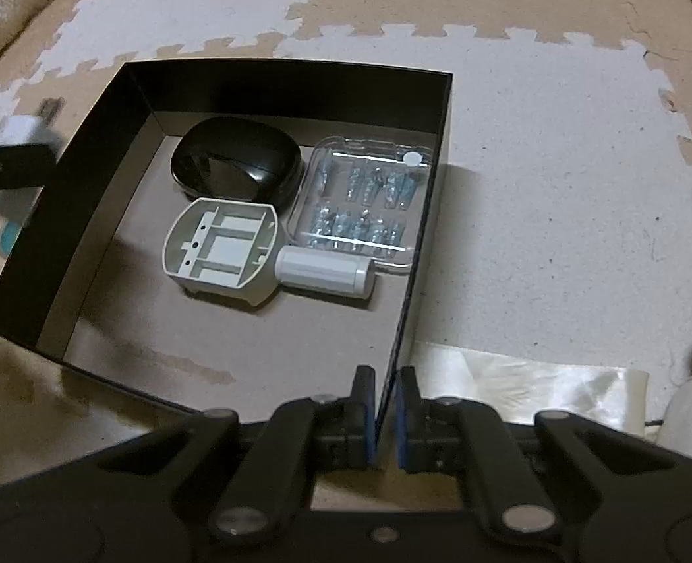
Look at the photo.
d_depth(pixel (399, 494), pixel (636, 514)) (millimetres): 156
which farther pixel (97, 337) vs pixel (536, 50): pixel (536, 50)
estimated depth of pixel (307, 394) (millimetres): 228
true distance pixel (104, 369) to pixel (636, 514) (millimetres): 261
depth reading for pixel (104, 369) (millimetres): 246
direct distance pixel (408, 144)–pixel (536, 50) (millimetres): 149
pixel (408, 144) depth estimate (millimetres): 260
